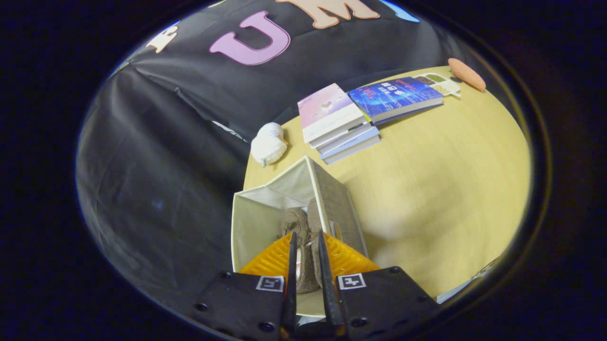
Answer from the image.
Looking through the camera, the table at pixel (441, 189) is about 9 inches away.
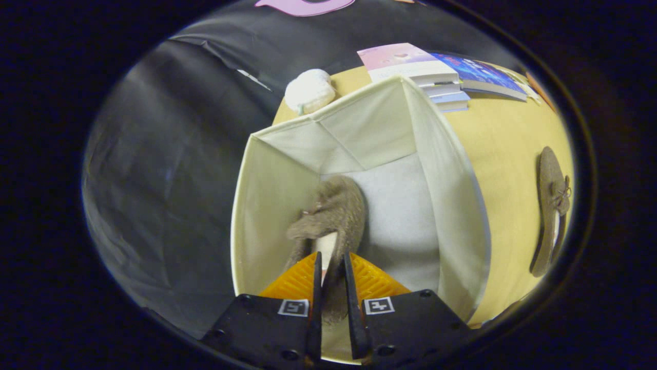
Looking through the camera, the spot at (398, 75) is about 4 inches away.
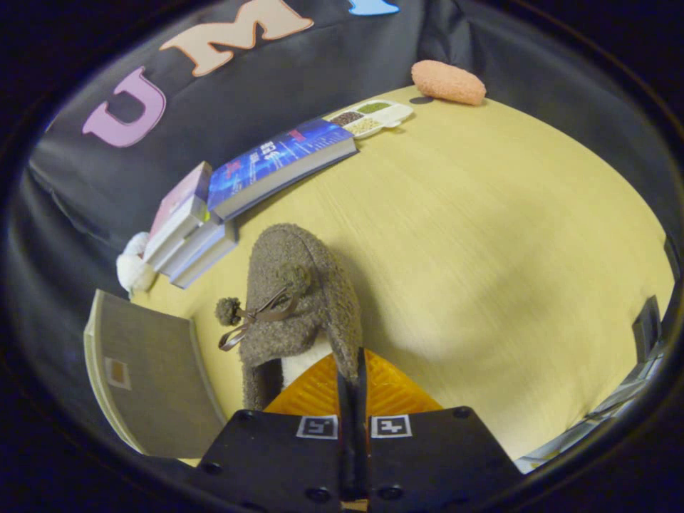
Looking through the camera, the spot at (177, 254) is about 13 inches away.
